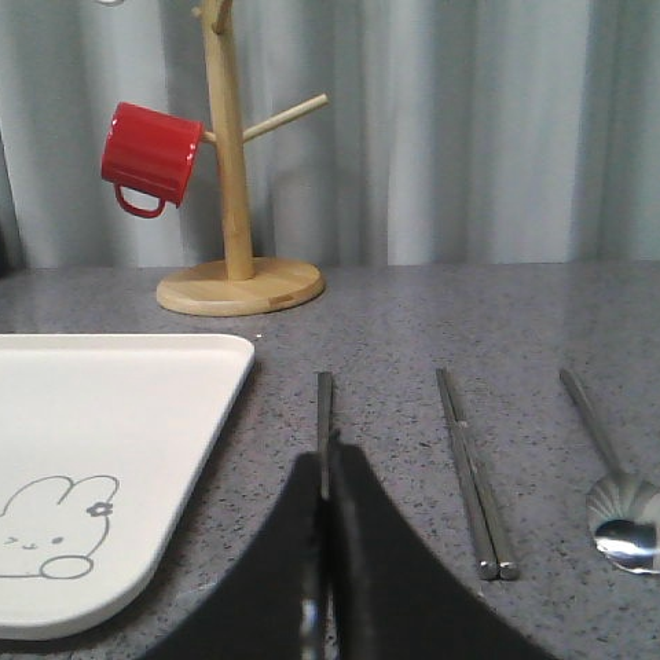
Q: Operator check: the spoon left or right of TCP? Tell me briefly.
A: Hmm, right.
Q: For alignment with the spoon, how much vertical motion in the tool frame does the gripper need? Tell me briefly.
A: 10.5 cm down.
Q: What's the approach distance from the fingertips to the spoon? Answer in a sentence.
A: The spoon is 13.0 cm ahead.
